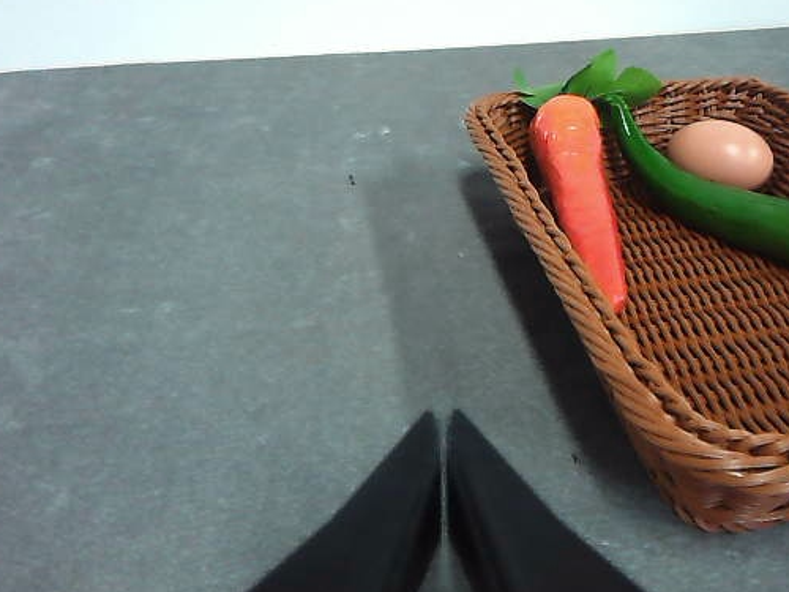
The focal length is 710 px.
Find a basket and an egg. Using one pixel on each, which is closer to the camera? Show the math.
Basket: at (770, 387), depth ≈ 28.9 cm
Egg: at (718, 150), depth ≈ 40.6 cm
Compare the depths: 28.9 < 40.6
Closer to the camera: basket
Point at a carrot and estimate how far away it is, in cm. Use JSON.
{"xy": [567, 147], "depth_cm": 37.9}
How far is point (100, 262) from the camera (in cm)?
39.5
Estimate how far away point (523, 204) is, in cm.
31.5
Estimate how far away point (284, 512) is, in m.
0.257
